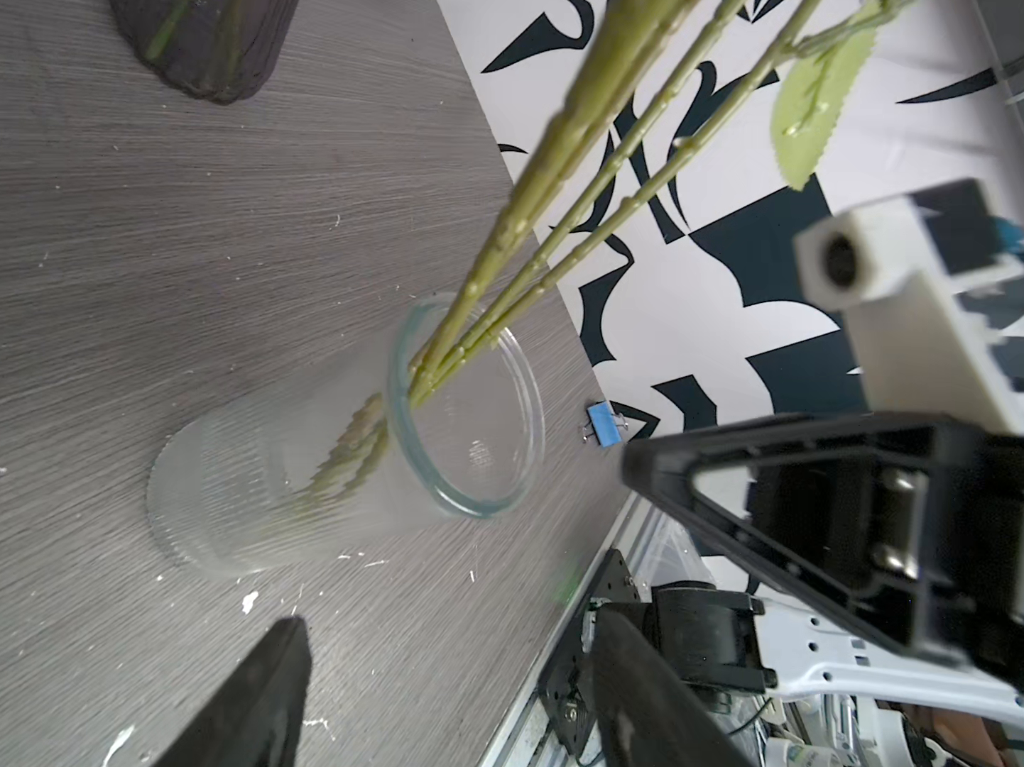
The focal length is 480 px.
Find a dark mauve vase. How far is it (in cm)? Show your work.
Position in the image: (203, 22)
Opposite edges: (123, 35), (285, 35)
Size in the image = 285 − 123 = 162 px
Real size ≈ 10.0 cm
Distance = focal length × real size ÷ size in the image = 480 × 10.0 ÷ 162 = 29.6 cm
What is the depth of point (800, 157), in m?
0.167
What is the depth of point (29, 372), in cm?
22.8
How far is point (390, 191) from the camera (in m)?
0.457
